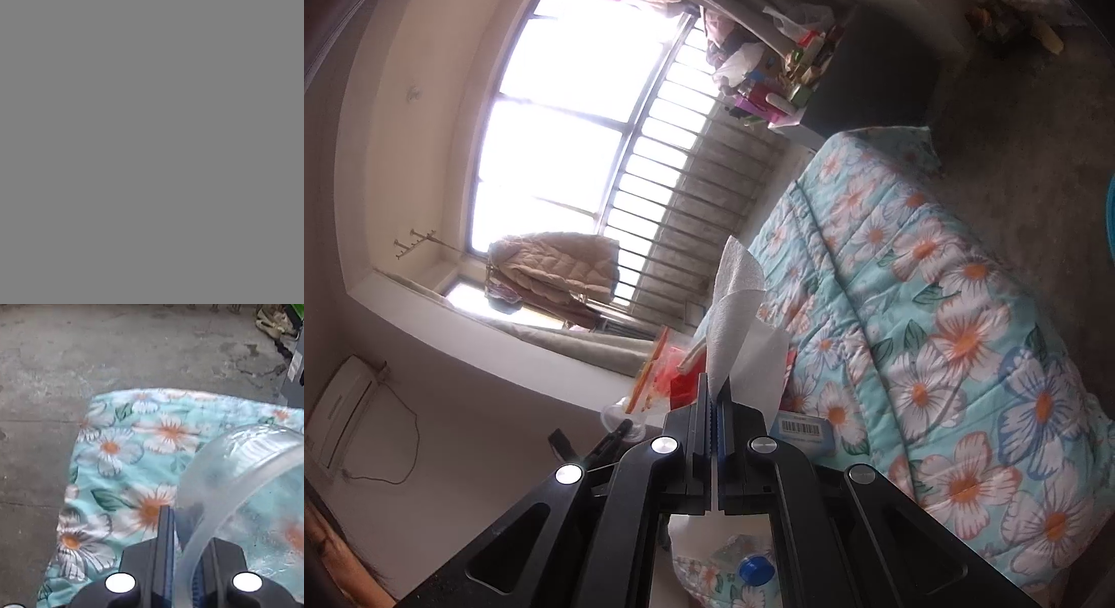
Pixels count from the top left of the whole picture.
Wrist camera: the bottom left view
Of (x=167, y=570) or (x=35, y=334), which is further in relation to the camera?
(x=35, y=334)

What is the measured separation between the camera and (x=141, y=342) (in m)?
1.56

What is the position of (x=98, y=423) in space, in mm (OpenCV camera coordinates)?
(-59, -36, 369)

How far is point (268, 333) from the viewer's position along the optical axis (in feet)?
5.86

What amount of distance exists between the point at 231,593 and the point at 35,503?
86.4 cm

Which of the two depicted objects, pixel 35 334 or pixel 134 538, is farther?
pixel 35 334

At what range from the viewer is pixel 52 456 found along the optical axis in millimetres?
995

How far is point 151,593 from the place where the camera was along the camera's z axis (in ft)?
0.26

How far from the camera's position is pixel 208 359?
150.4 centimetres

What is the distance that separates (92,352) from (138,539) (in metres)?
1.32

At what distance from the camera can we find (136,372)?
4.472 feet

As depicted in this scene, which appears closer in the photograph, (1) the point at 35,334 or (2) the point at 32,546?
(2) the point at 32,546

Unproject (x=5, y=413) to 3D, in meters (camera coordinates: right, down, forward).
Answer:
(-0.512, -0.141, 1.110)

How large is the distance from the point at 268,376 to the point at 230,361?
0.626 feet

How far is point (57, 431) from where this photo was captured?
42.25 inches

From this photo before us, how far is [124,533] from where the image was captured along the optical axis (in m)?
0.26

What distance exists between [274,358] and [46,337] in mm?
1130

